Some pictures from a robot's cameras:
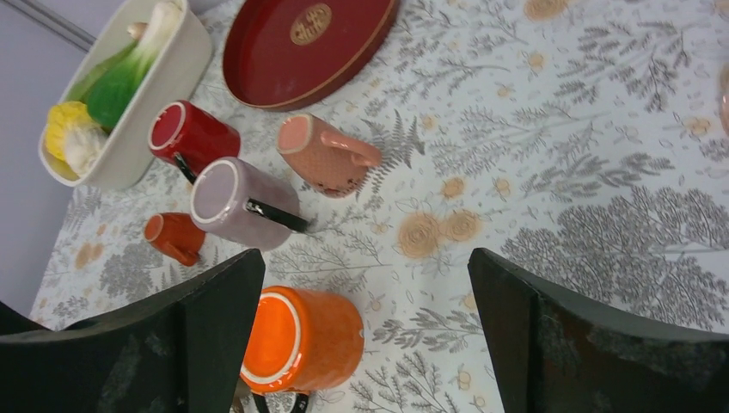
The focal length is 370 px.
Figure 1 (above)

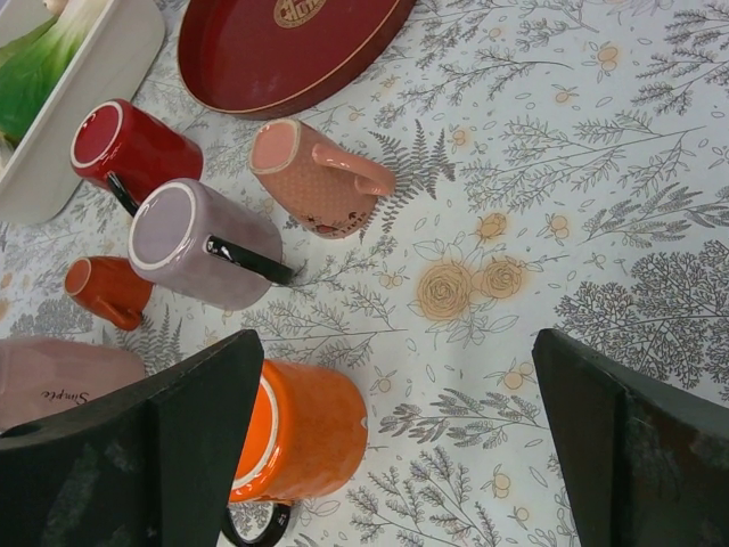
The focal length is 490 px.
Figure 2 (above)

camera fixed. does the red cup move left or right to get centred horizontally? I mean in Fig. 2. right
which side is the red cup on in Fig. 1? left
